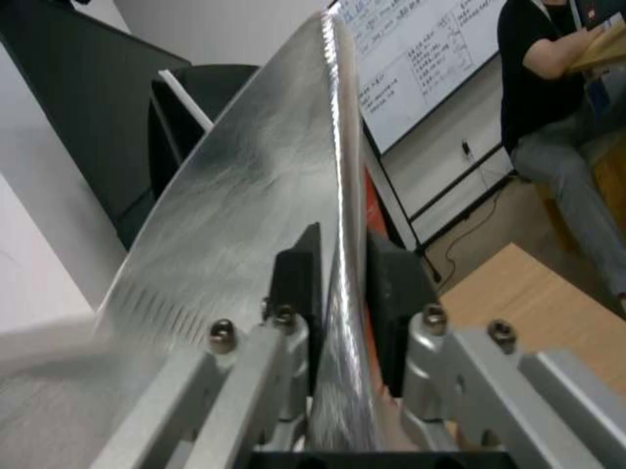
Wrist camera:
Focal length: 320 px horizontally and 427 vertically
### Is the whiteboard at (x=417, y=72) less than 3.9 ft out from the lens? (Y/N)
N

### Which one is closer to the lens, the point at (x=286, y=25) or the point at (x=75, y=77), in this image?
the point at (x=75, y=77)

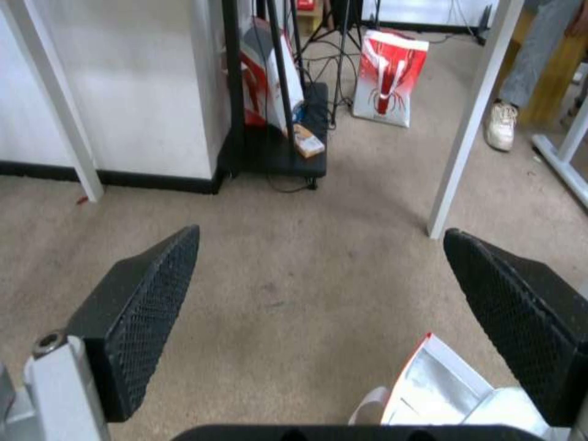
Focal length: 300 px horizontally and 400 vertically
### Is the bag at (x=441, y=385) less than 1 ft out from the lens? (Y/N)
N

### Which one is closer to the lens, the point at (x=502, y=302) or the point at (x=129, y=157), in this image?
the point at (x=502, y=302)

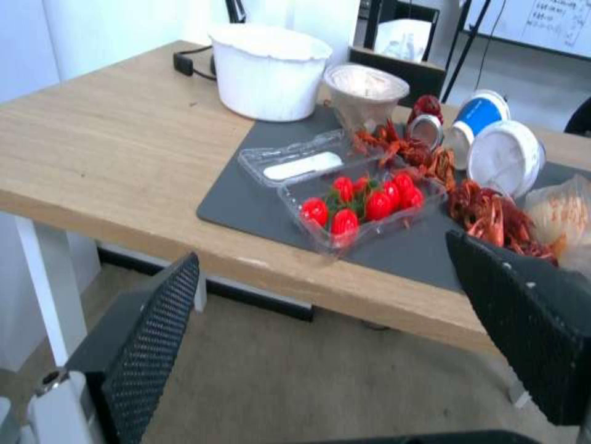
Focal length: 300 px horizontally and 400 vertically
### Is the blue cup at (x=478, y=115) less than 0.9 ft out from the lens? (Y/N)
N

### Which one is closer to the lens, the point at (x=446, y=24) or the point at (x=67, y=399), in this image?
the point at (x=67, y=399)

